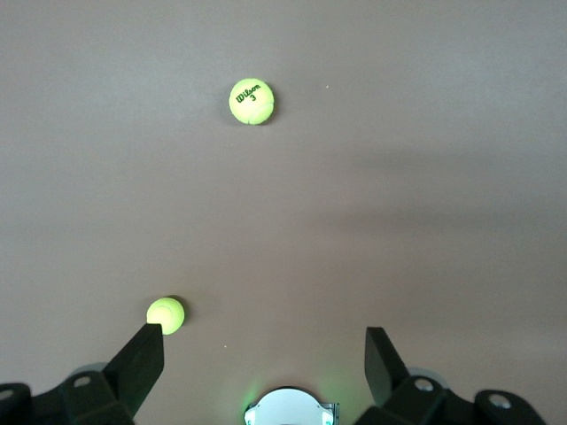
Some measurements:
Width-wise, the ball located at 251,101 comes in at 68 millimeters.
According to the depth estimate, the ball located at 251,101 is 514 millimeters from the camera.
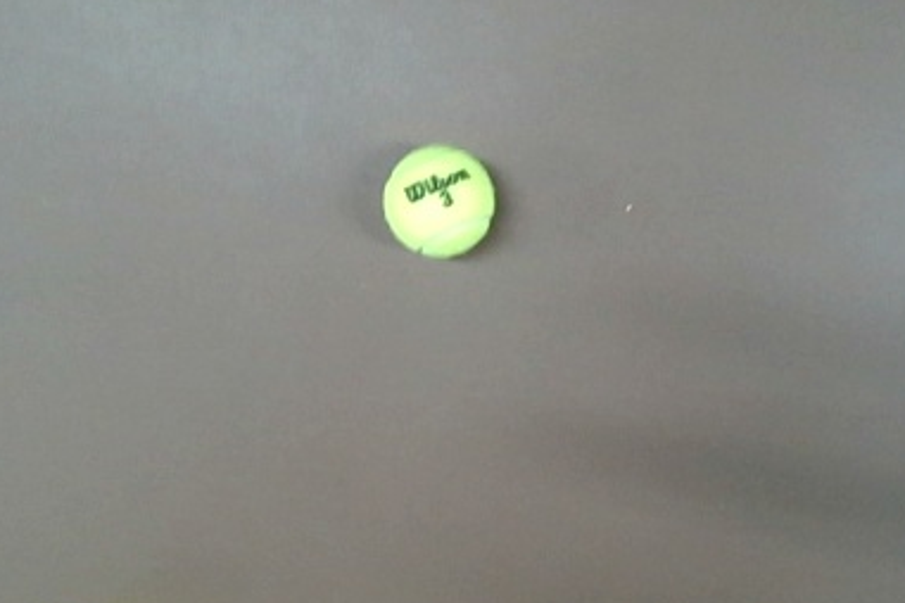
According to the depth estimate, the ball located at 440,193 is 558 millimeters from the camera.
